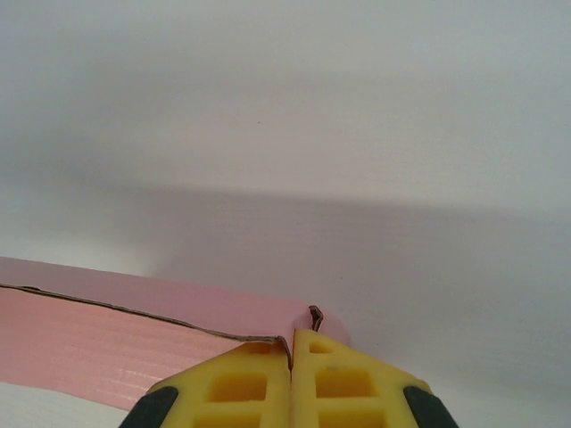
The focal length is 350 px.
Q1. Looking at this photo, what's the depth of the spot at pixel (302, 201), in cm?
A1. 24 cm

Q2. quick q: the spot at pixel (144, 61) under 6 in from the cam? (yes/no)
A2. no

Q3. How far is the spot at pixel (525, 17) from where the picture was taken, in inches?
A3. 9 in

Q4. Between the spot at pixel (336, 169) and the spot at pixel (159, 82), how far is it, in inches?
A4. 8 in

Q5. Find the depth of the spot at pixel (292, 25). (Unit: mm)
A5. 305 mm

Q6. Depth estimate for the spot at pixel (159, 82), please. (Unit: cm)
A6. 33 cm

